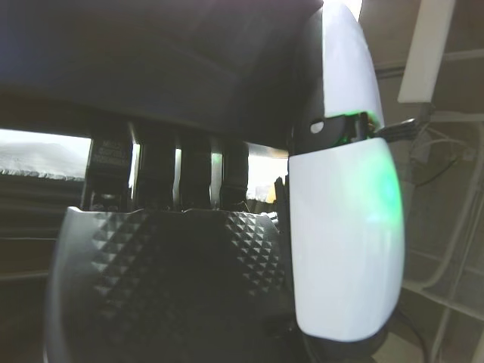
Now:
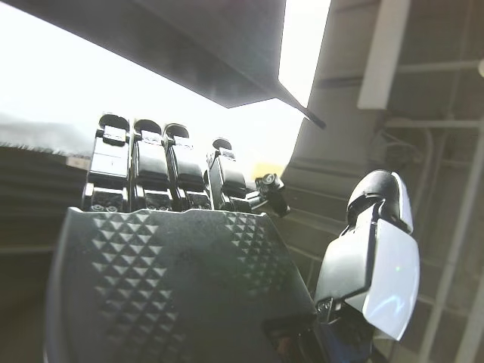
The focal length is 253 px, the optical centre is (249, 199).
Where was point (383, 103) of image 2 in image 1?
[427, 96]
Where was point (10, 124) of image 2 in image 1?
out of view
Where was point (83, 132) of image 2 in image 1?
[73, 151]
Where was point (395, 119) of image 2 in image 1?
[442, 112]
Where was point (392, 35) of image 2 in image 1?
[439, 19]
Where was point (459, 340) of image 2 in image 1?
out of view
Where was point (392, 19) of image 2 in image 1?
[439, 0]
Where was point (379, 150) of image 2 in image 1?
[422, 147]
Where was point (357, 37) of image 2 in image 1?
[397, 23]
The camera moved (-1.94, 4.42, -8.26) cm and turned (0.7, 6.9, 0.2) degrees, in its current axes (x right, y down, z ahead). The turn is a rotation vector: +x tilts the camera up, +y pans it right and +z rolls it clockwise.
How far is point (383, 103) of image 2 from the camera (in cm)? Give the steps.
In image 1: (427, 96)
Lens distortion: small
With the camera's turn undone = (427, 96) rotated by (-0.7, -6.9, -0.2) degrees = (384, 106)
Parallax in y = 106 − 103 = 3 px, too small to triangulate
Depth by eye ≈ 192.2 cm
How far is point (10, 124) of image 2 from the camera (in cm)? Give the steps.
In image 1: out of view, so can't triangulate
Depth by eye ≈ 32.5 cm
